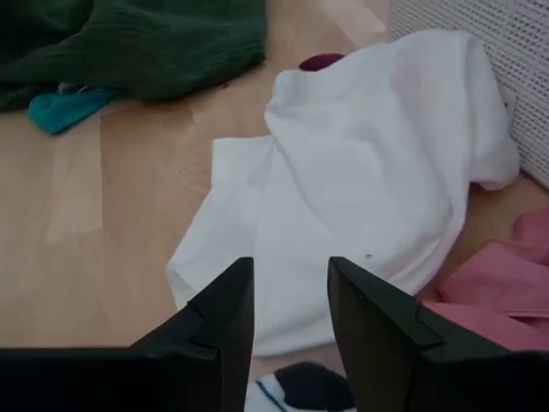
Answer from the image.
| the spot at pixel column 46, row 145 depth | 33.6 cm |
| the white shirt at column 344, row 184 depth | 22.2 cm |
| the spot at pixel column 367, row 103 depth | 24.0 cm |
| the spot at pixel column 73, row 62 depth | 33.1 cm |
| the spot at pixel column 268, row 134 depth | 31.1 cm |
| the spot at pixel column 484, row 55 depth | 24.2 cm |
